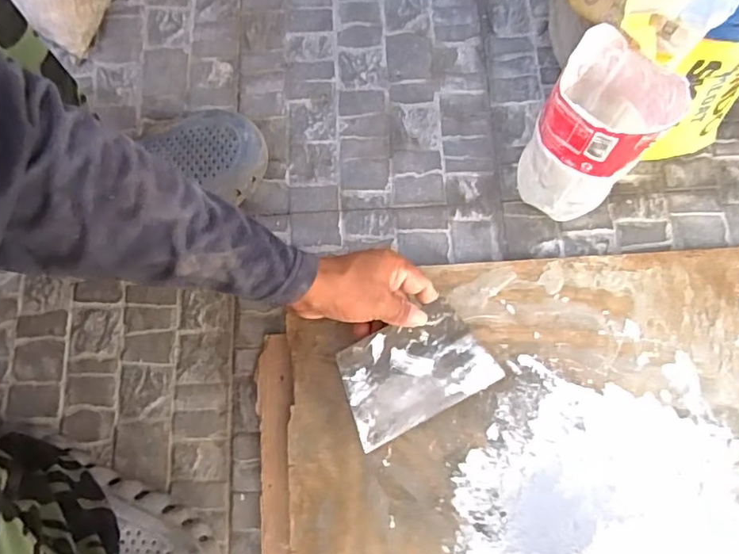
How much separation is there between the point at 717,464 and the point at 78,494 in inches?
23.46

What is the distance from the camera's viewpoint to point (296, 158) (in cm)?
64.8

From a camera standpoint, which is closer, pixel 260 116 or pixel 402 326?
pixel 402 326

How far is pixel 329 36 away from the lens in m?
0.693

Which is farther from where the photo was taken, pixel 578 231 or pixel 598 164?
pixel 578 231

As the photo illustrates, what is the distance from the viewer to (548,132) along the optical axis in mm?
473

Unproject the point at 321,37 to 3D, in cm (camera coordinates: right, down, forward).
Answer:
(-6.1, -30.3, 69.2)

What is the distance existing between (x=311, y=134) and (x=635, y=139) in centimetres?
36.9

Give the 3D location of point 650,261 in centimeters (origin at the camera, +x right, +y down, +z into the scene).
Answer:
(30.2, -1.7, 58.9)

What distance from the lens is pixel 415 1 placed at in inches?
27.66

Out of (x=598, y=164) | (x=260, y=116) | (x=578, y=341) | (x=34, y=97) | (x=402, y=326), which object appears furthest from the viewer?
(x=260, y=116)

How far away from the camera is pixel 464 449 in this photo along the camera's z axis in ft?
1.780

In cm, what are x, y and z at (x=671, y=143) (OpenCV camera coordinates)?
(33.3, -14.7, 60.2)

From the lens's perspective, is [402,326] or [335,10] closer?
[402,326]

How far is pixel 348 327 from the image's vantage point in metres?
0.577

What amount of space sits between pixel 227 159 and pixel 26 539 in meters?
0.383

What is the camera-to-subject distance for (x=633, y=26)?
40.1 cm

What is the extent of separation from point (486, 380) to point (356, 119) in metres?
0.341

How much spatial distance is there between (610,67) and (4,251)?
1.674 ft

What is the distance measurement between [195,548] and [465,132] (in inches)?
20.34

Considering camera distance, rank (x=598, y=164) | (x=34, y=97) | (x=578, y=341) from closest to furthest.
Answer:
1. (x=34, y=97)
2. (x=598, y=164)
3. (x=578, y=341)

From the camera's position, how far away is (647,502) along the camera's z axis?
1.722 ft

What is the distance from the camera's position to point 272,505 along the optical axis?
54.4 cm
